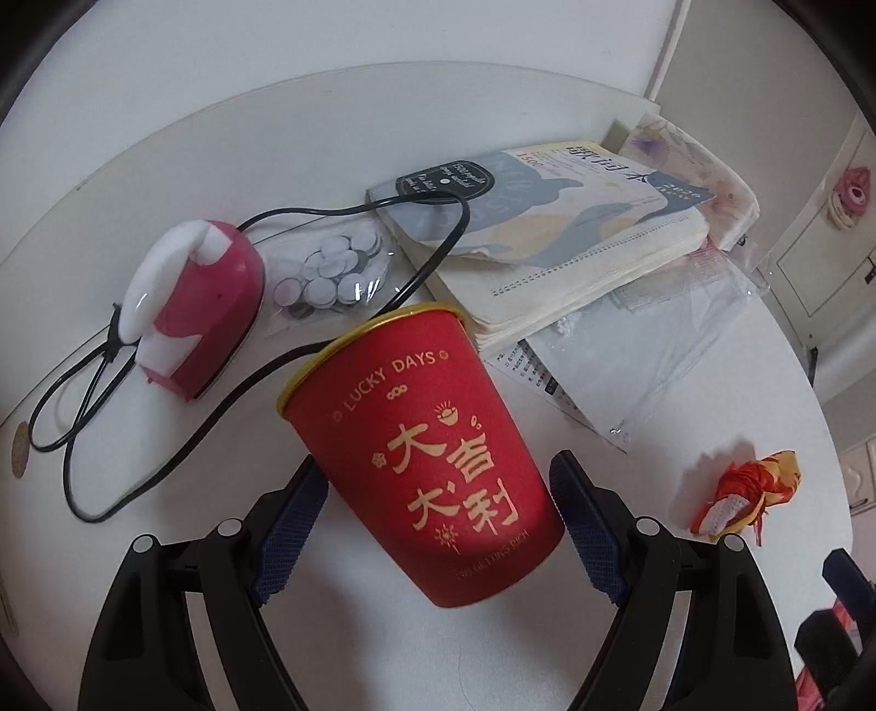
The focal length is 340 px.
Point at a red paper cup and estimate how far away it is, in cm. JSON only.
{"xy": [433, 465], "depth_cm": 8.1}
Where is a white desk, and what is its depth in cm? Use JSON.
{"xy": [384, 646], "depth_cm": 10.1}
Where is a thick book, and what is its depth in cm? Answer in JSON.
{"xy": [553, 263], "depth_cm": 13.3}
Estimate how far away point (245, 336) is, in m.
0.154
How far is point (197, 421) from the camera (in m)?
0.133
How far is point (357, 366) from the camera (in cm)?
8.5
